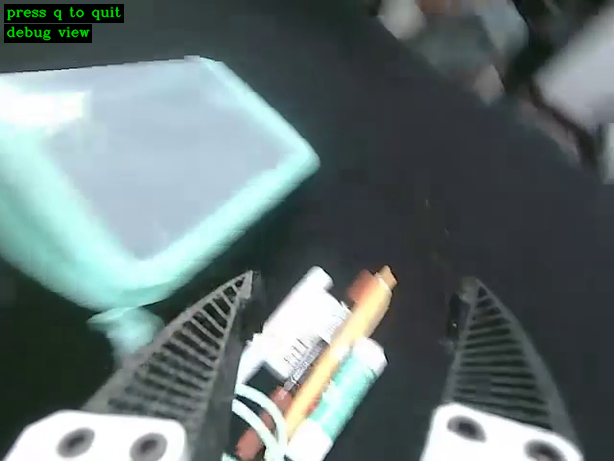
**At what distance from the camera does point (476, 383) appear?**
Approx. 8.7 cm

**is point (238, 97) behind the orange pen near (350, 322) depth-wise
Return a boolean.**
True

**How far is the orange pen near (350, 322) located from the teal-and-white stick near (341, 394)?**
Approx. 4.5 cm

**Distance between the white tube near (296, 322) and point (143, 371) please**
Approx. 19.5 cm

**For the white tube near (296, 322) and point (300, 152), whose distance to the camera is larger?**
Point (300, 152)

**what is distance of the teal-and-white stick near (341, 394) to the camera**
Approx. 25.6 cm

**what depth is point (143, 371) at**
Approx. 8.8 cm

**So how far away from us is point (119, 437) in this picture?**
Approx. 7.2 cm

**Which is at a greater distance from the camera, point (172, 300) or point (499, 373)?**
Point (172, 300)

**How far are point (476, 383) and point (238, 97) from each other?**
Approx. 30.1 cm

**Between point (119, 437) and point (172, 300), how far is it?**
Approx. 20.6 cm

